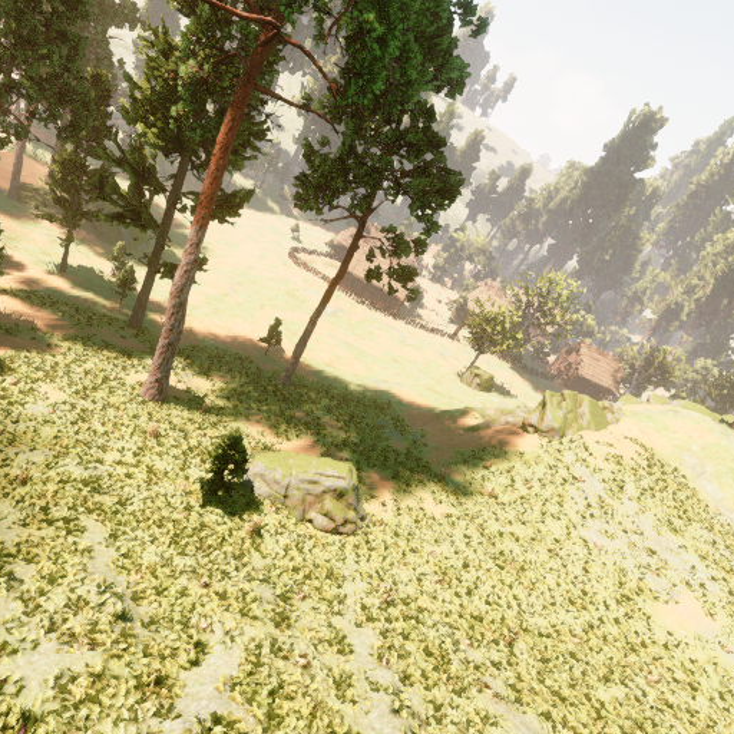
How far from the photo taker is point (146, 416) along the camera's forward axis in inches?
948

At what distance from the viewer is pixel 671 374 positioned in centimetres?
8123

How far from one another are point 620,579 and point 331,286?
933 inches

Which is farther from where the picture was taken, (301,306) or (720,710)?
(301,306)

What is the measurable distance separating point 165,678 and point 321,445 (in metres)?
17.9

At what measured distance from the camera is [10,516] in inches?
562

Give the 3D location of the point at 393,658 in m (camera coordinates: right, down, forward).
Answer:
(0.77, 9.24, 15.21)

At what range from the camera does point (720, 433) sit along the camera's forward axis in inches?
1462

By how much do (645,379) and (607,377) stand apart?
6303 mm

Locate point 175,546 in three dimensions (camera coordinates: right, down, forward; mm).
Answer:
(-6676, 6201, 15734)

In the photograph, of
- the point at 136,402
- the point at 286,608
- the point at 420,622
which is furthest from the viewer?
the point at 136,402

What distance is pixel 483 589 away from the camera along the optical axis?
21.3m

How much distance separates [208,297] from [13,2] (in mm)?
29412

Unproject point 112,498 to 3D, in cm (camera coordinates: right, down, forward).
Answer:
(-973, 497, 1701)

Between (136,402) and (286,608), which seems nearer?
(286,608)

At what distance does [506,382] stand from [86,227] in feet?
192

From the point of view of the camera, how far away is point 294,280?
209 feet

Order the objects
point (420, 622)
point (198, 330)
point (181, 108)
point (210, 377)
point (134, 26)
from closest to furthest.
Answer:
1. point (420, 622)
2. point (181, 108)
3. point (210, 377)
4. point (198, 330)
5. point (134, 26)

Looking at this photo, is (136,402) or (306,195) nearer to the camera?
(136,402)

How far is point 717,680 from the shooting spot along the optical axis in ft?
65.4

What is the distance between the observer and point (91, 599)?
39.8 ft

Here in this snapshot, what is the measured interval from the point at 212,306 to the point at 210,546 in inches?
1356

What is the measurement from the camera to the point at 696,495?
1260 inches
